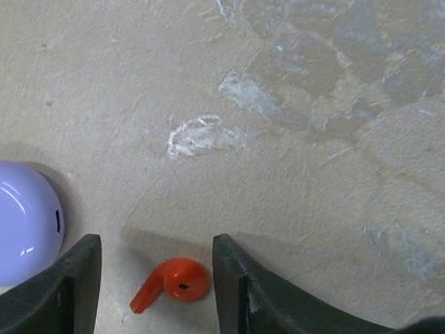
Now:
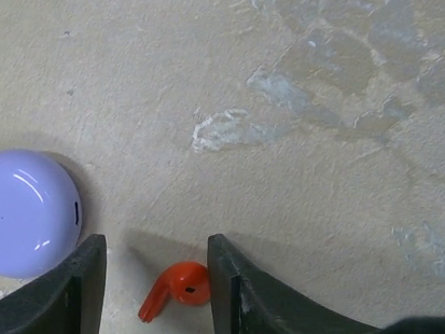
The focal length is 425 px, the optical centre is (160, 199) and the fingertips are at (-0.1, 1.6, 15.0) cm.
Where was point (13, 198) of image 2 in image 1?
out of view
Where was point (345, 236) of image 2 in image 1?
[319, 236]
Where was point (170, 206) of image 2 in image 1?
[149, 211]
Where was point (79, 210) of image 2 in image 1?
[60, 218]
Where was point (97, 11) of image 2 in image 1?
[72, 23]
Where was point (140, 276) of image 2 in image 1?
[125, 280]
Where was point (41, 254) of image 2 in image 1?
[26, 261]
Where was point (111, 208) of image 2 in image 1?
[93, 215]
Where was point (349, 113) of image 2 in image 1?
[318, 115]
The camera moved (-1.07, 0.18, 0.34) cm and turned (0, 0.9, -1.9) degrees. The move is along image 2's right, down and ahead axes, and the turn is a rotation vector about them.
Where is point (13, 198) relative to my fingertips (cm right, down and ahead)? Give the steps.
Match in image 1: out of view, so can't triangulate
Depth by eye ≈ 15.2 cm
Right of the camera = (x − centre x) × depth ÷ focal length = (13 − 160) × 15.2 ÷ 425 = -5.3 cm
Down from the camera = (y − centre y) × depth ÷ focal length = (198 − 199) × 15.2 ÷ 425 = 0.0 cm
Offset = (right, down, depth) − fingertips = (-5.3, 0.0, 15.2) − (-0.1, 1.6, 15.0) = (-5.2, -1.6, 0.2) cm
If I closed now, would that point be between the fingertips? no
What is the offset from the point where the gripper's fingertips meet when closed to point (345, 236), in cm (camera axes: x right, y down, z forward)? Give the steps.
Match in image 1: (319, 236)
Lens distortion: small
With the camera's turn undone = (319, 236) rotated by (0, -0.9, 1.9) degrees = (310, 241)
Shift in x = 310 − 345 = -35 px
Pixels from centre = 310 − 160 = 150 px
Depth = (focal length × move right − pixels from centre × move ahead) ÷ shift = (425 × (-1.07) − 150 × 0.34) ÷ (-35) = (-454.75 − 51) ÷ (-35) = -505.75 ÷ (-35) = 14.4 cm
Right of the camera = (x − centre x) × depth ÷ focal length = (345 − 160) × 14.4 ÷ 425 = 6.3 cm
Down from the camera = (y − centre y) × depth ÷ focal length = (236 − 199) × 14.4 ÷ 425 = 1.3 cm
Offset = (right, down, depth) − fingertips = (6.3, 1.3, 14.4) − (-0.1, 1.6, 15.0) = (6.4, -0.3, -0.6) cm
If I closed now, would that point be between the fingertips? no
